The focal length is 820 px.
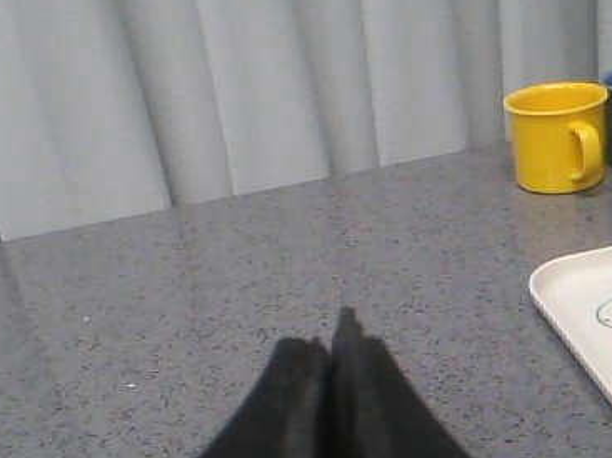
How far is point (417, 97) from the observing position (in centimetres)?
73.4

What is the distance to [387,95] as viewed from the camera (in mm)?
729

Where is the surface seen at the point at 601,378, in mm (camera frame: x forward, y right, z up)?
(389, 141, -71)

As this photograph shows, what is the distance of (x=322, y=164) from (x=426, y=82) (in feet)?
0.391

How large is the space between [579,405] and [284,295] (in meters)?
0.220

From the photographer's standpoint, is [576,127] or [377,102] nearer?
[576,127]

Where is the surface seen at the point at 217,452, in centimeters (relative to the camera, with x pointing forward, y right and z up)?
(8.6, -0.9, -2.3)

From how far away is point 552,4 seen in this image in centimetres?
71.0

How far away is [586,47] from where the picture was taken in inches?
29.36

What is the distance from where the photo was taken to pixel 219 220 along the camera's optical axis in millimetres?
701

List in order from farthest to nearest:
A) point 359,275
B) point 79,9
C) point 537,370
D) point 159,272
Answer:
point 79,9
point 159,272
point 359,275
point 537,370

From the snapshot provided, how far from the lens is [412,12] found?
70.4 centimetres

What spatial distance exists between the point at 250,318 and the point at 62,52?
11.82 inches

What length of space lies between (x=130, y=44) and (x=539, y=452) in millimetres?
489

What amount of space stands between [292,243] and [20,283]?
0.214 metres

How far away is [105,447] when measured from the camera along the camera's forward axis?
43.1 centimetres

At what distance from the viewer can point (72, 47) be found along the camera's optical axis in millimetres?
676

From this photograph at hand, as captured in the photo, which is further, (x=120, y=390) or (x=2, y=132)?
(x=2, y=132)

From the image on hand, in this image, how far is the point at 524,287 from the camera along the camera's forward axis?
505 mm

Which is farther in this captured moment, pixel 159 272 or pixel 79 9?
pixel 79 9

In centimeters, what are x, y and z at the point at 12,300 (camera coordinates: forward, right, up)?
(62.0, -21.8, -5.3)

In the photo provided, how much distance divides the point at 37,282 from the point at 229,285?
166 mm

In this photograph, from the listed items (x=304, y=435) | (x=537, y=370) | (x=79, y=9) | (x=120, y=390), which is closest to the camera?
(x=304, y=435)
